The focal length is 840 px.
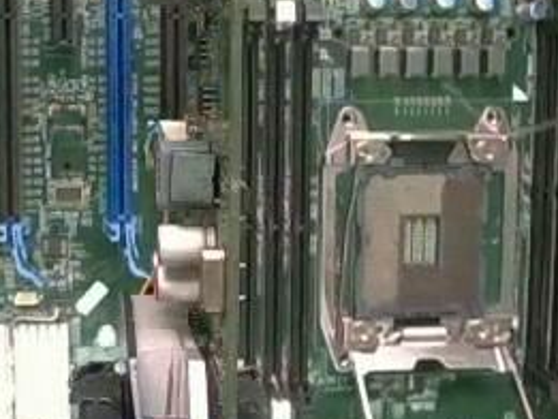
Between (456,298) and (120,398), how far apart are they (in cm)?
23.3

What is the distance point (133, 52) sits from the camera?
306mm

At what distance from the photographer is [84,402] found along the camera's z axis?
13.5cm

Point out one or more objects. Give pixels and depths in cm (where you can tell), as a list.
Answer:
- motherboard (54, 184): 30.7 cm
- CPU socket (417, 238): 34.2 cm
- gpu (172, 246)

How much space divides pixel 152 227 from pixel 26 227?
0.048 m

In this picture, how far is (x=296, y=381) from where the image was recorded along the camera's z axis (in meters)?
0.334

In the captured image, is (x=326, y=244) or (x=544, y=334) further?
(x=544, y=334)

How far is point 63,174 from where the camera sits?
0.308m

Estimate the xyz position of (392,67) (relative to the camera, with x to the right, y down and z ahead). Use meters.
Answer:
(0.041, -0.053, 0.323)

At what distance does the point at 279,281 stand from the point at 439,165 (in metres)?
0.075

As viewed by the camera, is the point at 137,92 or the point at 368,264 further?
the point at 368,264

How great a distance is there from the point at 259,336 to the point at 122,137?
0.093 m

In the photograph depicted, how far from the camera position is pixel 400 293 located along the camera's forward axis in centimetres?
34.2

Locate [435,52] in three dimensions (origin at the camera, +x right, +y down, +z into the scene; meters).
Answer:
(0.057, -0.059, 0.326)

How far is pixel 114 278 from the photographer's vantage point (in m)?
0.317

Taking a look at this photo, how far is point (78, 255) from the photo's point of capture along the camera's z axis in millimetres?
313

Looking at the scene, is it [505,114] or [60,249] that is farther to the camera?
[505,114]

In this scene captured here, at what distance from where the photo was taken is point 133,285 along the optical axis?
319 millimetres
